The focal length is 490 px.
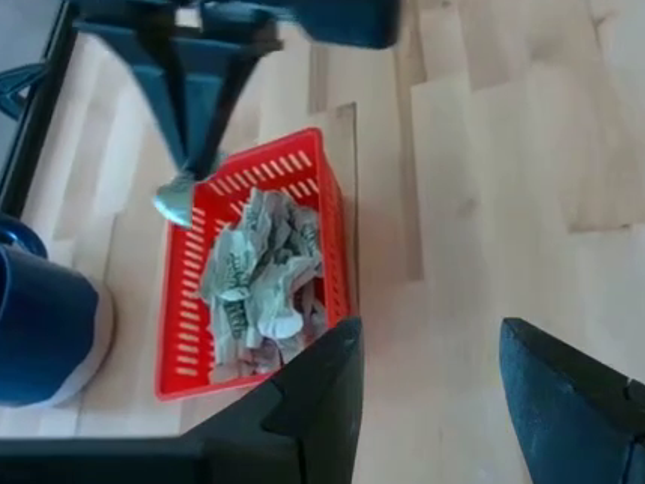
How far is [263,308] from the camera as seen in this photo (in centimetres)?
29.3

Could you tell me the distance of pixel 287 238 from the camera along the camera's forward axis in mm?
330

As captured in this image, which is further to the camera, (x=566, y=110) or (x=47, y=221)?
(x=47, y=221)

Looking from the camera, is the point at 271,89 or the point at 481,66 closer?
the point at 481,66

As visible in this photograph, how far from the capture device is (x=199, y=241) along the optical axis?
345 mm

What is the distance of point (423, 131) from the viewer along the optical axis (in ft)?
1.113

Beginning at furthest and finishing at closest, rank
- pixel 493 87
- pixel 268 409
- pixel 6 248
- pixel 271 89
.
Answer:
pixel 271 89, pixel 6 248, pixel 493 87, pixel 268 409

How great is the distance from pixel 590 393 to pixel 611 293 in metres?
0.211

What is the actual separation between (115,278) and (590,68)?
39.0 centimetres

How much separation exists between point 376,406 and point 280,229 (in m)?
0.127

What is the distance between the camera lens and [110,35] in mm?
212

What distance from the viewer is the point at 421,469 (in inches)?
9.94

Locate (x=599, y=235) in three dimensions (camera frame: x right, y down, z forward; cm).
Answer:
(15.5, -0.4, 25.5)

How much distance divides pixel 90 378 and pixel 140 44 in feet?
0.863

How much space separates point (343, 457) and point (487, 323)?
0.677ft

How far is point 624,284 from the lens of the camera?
239mm

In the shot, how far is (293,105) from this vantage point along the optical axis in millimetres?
408

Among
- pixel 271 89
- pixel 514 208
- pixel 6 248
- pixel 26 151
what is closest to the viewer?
pixel 514 208

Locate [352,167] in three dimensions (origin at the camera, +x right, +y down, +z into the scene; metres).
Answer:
(0.023, -0.054, 0.355)

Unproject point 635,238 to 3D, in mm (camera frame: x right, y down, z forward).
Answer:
(171, -2, 246)

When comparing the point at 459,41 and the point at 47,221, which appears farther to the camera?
the point at 47,221

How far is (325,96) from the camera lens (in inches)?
15.58

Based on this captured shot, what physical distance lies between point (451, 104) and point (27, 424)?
39.9cm
